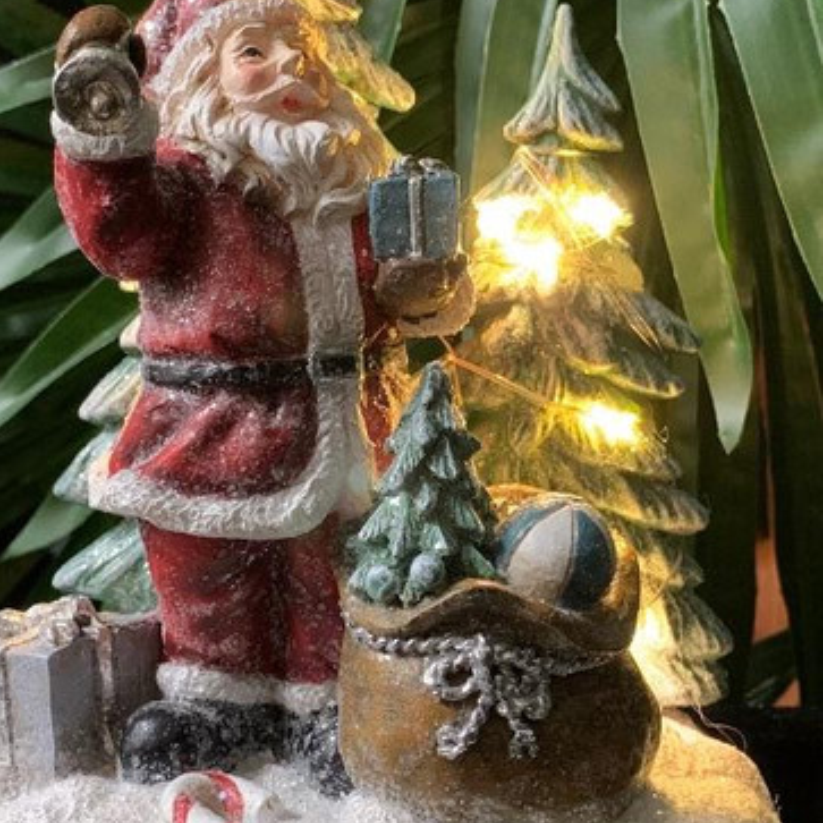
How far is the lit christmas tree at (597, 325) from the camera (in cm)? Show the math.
Endpoints: (566, 3), (645, 677)
Physical size ≈ 14.8 cm
Size in the image = √((645 - 566)² + (677 - 3)²) = 679 px
Focal length ≈ 1170 px
Distance from the camera = focal length × physical size / size in the image = 1170 × 14.8 / 679 = 25.5 cm
